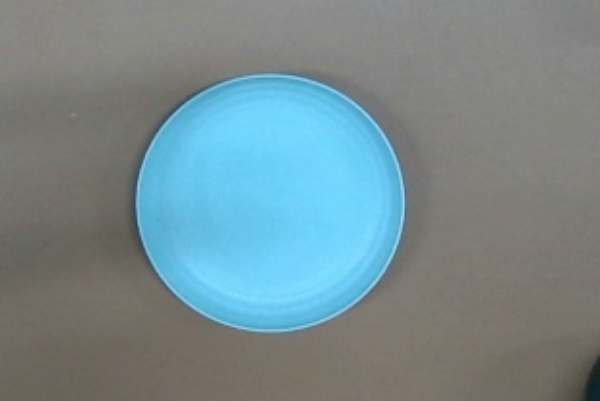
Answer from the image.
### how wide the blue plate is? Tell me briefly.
The physical width of the blue plate comes out to 0.207 metres.

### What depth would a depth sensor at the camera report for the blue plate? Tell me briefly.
The distance between the lens and the blue plate is 0.582 metres.

